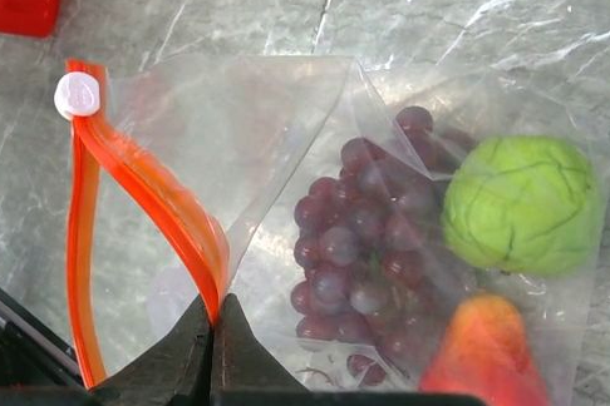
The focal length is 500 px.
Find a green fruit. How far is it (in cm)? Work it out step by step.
Position in the image: (524, 202)
Endpoints: (514, 272), (533, 137)
Size in the image = √((533 − 514)² + (272 − 137)²) = 136 px
True size ≈ 6.3 cm
Distance = focal length × true size ÷ size in the image = 500 × 6.3 ÷ 136 = 23.2 cm
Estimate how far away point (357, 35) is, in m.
0.308
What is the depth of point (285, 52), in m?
0.337
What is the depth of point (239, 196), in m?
0.369
